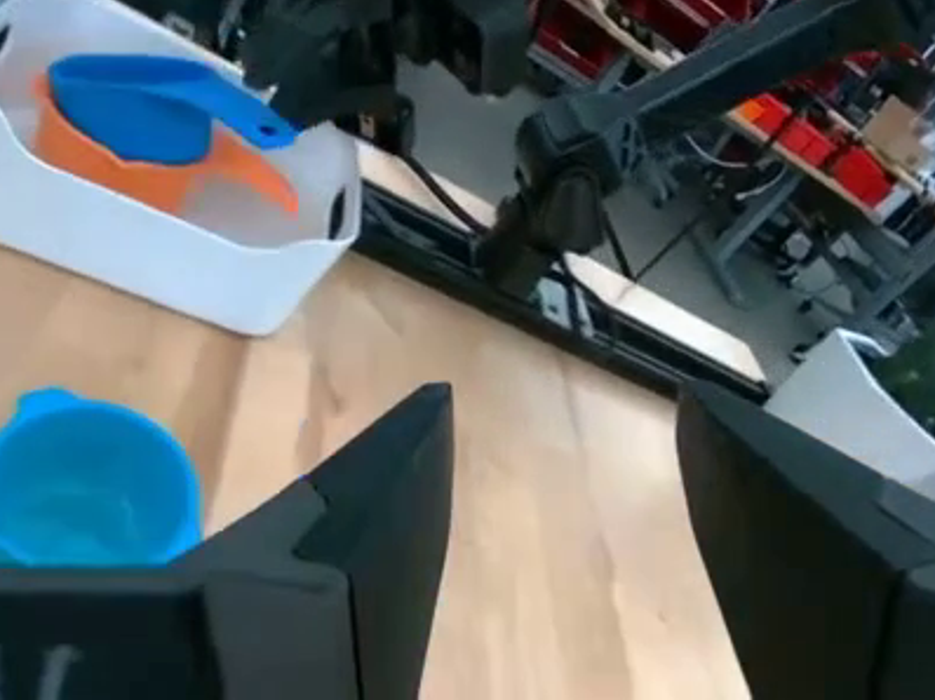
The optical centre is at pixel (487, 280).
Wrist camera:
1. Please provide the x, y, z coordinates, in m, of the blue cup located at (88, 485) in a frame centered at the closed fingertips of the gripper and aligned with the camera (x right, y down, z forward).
(-0.161, 0.058, 0.173)
